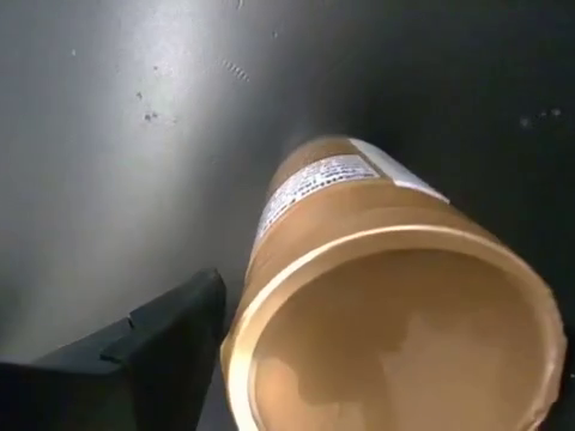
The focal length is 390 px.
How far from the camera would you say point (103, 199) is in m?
0.172

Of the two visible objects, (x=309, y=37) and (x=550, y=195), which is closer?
(x=309, y=37)

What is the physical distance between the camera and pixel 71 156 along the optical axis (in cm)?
16.6

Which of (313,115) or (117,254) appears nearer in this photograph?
(313,115)

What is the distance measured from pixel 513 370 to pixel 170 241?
0.144 metres

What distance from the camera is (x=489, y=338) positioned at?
7.3 centimetres

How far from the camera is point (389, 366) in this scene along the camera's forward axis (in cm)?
7.8

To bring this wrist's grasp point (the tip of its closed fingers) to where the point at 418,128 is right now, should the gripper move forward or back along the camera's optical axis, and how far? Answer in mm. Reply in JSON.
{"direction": "forward", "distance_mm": 53}

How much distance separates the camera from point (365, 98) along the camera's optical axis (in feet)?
0.517

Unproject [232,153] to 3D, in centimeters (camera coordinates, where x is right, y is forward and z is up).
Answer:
(-2.3, 16.5, 2.6)

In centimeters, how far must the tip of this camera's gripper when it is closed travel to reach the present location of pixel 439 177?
8.7

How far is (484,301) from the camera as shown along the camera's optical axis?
7.0 centimetres

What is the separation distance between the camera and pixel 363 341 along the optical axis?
0.252 ft

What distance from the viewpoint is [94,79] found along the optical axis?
0.155 meters

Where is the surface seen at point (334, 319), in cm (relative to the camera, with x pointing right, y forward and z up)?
(0.9, 7.4, -2.0)

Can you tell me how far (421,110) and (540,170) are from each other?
0.064 metres

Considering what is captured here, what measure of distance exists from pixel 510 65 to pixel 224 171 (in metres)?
0.126

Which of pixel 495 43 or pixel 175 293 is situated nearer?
pixel 175 293

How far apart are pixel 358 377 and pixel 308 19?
0.129m

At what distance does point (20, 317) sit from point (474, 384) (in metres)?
0.203

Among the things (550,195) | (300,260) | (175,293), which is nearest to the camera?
(300,260)

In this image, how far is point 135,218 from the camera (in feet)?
0.573

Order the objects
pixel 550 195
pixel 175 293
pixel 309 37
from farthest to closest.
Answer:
pixel 550 195, pixel 309 37, pixel 175 293

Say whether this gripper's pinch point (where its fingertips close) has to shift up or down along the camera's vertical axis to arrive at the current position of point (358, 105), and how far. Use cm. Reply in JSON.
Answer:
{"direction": "up", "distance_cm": 6.5}

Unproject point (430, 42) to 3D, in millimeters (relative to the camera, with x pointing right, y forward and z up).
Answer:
(57, 150, 68)

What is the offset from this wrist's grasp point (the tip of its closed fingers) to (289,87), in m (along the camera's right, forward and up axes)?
(-0.016, 0.048, 0.071)

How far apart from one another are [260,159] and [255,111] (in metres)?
0.020
